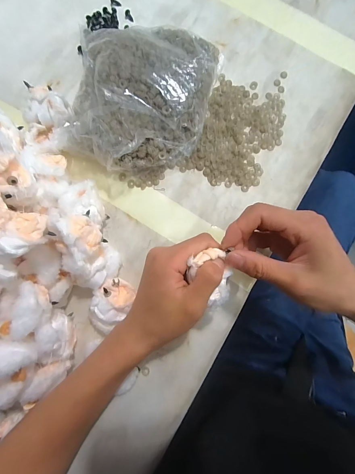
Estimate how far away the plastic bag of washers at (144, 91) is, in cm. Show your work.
Endpoints: (74, 98), (209, 97)
Real span ≈ 16.1 cm
Span in pixels = √((209 - 74)² + (98 - 97)²) = 135 px
Focal length ≈ 260 px
Distance = focal length × real span / span in pixels = 260 × 16.1 / 135 = 31.0 cm
